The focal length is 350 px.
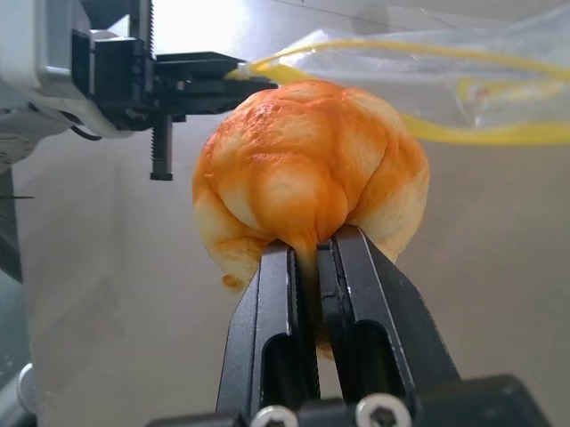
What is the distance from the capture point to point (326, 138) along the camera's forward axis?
89mm

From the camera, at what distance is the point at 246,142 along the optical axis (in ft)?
0.30

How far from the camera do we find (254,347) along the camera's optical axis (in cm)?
6.2

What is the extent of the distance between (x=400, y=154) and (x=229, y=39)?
1.302ft

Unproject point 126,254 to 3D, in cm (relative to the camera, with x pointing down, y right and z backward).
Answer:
(3.3, -12.0, -26.8)

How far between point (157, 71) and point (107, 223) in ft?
0.52

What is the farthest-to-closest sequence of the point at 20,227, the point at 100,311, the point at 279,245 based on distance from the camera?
the point at 20,227
the point at 100,311
the point at 279,245

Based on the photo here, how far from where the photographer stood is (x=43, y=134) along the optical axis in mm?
230

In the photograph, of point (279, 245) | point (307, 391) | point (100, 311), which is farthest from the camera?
point (100, 311)

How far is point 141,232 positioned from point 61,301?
0.08m

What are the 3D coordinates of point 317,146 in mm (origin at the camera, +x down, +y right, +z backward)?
(-16, 9, -88)

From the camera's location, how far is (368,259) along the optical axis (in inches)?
2.86

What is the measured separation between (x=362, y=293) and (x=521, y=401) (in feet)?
0.09

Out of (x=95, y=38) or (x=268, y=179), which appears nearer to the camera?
(x=268, y=179)

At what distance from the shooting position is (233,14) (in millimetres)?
473

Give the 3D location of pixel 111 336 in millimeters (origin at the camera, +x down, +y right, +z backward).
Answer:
(81, -112, -225)

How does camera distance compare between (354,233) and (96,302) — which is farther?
(96,302)

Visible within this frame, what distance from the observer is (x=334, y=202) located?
0.277 ft

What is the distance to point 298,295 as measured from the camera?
72 mm

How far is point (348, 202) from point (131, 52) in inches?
5.26

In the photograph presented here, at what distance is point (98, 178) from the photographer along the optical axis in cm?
35.3

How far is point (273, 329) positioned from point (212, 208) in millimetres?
48

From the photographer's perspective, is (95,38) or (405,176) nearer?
(405,176)
